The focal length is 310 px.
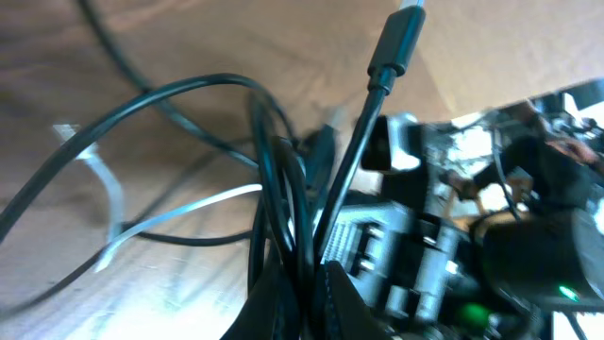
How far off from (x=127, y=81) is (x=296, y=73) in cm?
22.4

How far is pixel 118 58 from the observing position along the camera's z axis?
0.942 ft

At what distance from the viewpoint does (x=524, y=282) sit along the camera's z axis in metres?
0.185

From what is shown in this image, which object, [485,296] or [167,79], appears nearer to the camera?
[485,296]

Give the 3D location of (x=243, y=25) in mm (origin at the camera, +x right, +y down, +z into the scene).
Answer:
(-79, -185, 390)

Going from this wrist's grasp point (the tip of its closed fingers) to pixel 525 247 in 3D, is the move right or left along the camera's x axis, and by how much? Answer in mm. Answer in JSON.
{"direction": "right", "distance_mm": 138}

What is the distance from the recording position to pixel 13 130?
0.231 metres

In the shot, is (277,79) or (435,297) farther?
(277,79)

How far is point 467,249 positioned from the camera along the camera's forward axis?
0.712 ft

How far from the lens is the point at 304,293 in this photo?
0.271 feet

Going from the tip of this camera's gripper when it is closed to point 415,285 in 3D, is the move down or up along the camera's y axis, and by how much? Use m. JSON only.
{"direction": "down", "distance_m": 0.033}

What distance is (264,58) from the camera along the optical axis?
40.6cm

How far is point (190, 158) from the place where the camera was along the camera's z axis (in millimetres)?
319

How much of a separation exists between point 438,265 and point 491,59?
646 millimetres

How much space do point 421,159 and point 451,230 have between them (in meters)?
0.055

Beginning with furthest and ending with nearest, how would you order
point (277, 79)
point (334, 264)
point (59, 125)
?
point (277, 79), point (59, 125), point (334, 264)

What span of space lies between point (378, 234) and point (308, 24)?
1.299ft

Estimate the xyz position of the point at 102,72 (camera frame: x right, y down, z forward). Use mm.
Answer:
(-184, -89, 276)

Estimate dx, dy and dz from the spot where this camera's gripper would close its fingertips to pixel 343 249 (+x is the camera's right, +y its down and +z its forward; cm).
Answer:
(2.4, 1.3, 8.6)

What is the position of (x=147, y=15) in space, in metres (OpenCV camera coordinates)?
(-0.161, -0.159, 0.312)

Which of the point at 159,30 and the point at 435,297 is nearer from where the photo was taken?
the point at 435,297

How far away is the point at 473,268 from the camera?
21.9 centimetres

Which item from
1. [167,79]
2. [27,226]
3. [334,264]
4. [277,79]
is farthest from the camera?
[277,79]

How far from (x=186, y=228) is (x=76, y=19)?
21.2 centimetres

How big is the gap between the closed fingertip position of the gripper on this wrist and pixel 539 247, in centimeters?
16.6

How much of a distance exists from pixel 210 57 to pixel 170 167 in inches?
5.50

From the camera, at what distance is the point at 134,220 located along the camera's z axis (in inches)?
10.84
